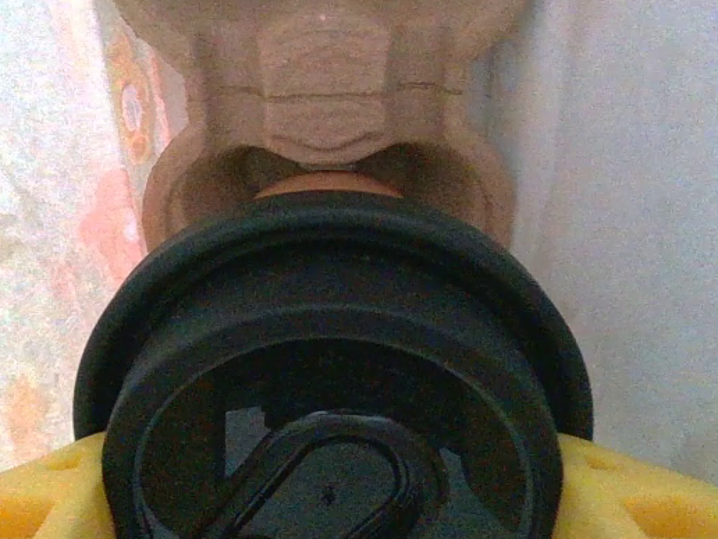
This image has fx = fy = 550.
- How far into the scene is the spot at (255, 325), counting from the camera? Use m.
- 0.07 m.
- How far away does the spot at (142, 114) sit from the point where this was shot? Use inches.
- 6 in.
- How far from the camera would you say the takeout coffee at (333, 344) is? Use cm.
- 7 cm.
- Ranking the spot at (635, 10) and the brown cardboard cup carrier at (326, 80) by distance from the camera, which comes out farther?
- The brown cardboard cup carrier at (326, 80).
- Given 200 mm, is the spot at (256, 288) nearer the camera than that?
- Yes.
